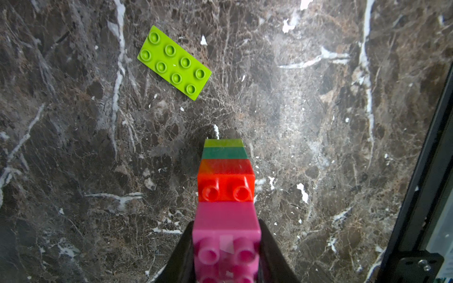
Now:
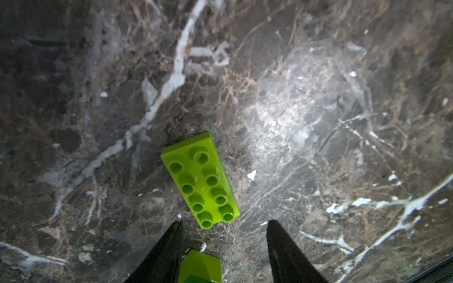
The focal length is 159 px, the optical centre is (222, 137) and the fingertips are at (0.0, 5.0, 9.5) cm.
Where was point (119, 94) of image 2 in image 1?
[102, 41]
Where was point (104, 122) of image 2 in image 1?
[105, 64]
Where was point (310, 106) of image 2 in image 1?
out of view
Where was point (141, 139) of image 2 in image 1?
[127, 62]
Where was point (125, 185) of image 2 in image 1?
[138, 104]
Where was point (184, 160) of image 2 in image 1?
[148, 47]
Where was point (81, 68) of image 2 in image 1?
[80, 40]
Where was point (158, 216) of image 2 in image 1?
[170, 117]
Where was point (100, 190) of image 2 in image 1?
[127, 117]
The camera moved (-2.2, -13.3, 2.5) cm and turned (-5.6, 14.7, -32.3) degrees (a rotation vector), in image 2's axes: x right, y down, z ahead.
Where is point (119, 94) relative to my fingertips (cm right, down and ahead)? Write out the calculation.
In image 1: (102, 41)
Lens distortion: small
Corrected for the turn = (102, 41) rotated by (5.6, -14.7, 32.3) degrees = (115, -88)
Parallax in y = -88 - 94 = -182 px
Pixels from centre = -88 - 137 = -225 px
Depth = (focal length · move down - pixels from centre · move ahead) / parallax = (159 · (-13.3) - (-225) · 2.5) / (-182) = (-2114.7 - (-562.5)) / (-182) = -1552.2 / (-182) = 8.5 cm
Right of the camera = (x - centre x) · depth / focal length = (119 - 222) · 8.5 / 159 = -5.5 cm
Down from the camera = (y - centre y) · depth / focal length = (94 - 137) · 8.5 / 159 = -2.3 cm
From the fingertips = (right, down, depth) - fingertips = (-5.5, -2.3, 8.5) - (0.0, 5.0, 9.5) = (-5.5, -7.3, -1.0) cm
Between the fingers? no
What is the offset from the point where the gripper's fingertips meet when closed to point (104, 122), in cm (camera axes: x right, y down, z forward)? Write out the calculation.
In image 1: (105, 64)
Lens distortion: small
Corrected for the turn = (105, 64) rotated by (5.6, -14.7, 32.3) degrees = (103, -58)
Parallax in y = -58 - 122 = -180 px
Pixels from centre = -58 - 137 = -195 px
Depth = (focal length · move down - pixels from centre · move ahead) / parallax = (159 · (-13.3) - (-195) · 2.5) / (-180) = (-2114.7 - (-487.5)) / (-180) = -1627.2 / (-180) = 9.0 cm
Right of the camera = (x - centre x) · depth / focal length = (104 - 222) · 9.0 / 159 = -6.7 cm
Down from the camera = (y - centre y) · depth / focal length = (122 - 137) · 9.0 / 159 = -0.8 cm
From the fingertips = (right, down, depth) - fingertips = (-6.7, -0.8, 9.0) - (0.0, 5.0, 9.5) = (-6.7, -5.8, -0.5) cm
Between the fingers? no
